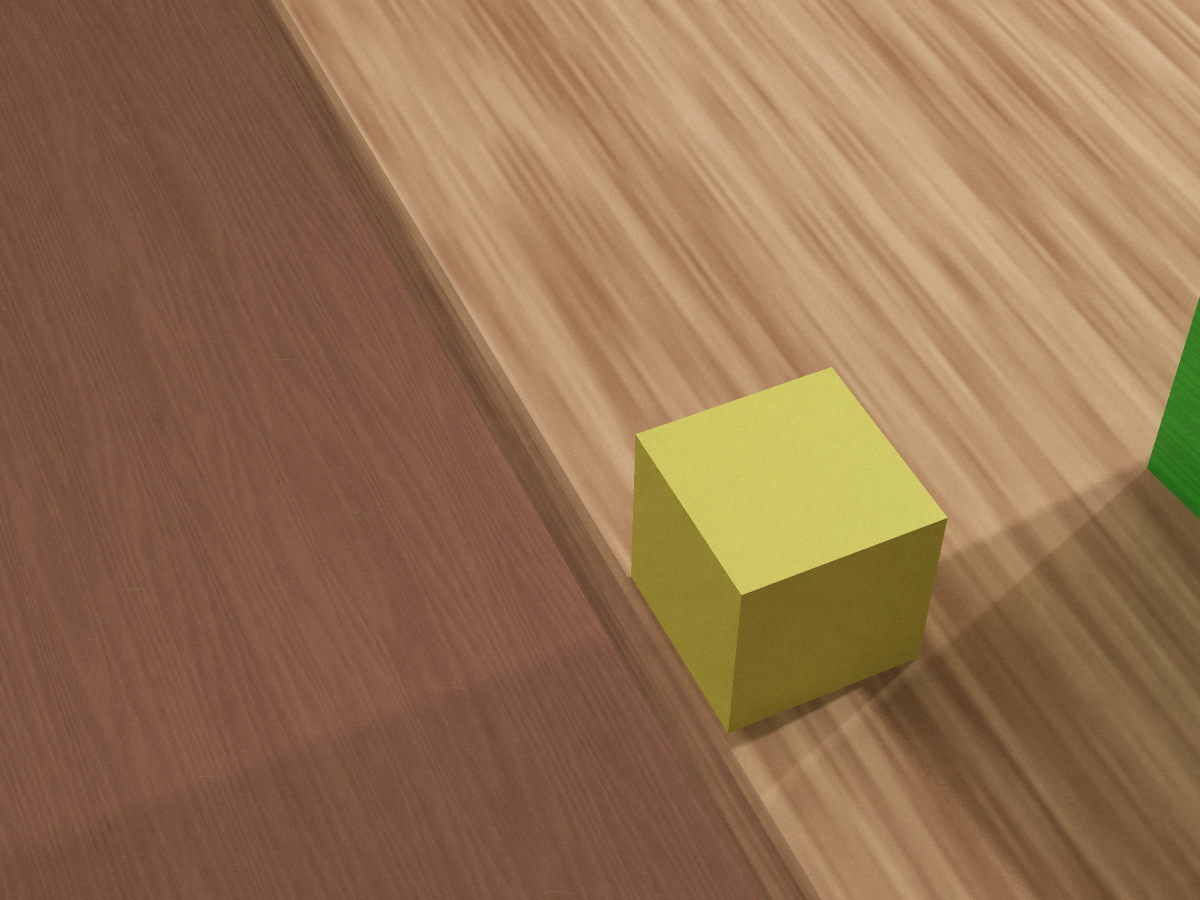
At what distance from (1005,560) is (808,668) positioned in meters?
0.07

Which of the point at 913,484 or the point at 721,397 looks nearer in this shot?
the point at 913,484

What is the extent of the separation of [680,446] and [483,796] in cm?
106.2

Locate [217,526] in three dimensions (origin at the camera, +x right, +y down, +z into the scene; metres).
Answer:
(-0.302, 0.060, 1.629)

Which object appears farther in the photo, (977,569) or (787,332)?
(787,332)

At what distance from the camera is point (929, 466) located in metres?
0.50

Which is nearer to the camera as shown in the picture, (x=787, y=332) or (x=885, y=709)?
(x=885, y=709)

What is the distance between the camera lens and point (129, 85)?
200.5 cm

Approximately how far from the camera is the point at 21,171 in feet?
6.29

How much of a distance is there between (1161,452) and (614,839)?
997 mm

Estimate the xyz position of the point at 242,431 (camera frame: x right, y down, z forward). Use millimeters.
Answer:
(-294, -15, 1698)

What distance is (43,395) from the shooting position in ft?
5.65

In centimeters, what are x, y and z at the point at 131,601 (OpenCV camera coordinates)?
(-35.8, 11.6, 157.8)

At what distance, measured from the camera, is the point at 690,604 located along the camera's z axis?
43.9 cm

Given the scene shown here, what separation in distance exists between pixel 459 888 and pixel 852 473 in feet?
3.40

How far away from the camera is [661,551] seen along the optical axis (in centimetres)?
44.6

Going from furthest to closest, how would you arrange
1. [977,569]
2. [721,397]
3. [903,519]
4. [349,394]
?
[349,394], [721,397], [977,569], [903,519]

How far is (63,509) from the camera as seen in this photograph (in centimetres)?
163.9

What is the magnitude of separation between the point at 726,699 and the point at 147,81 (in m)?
1.69

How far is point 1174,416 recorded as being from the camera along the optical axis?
479 mm

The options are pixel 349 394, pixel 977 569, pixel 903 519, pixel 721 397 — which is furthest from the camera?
pixel 349 394

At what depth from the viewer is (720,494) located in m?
0.43
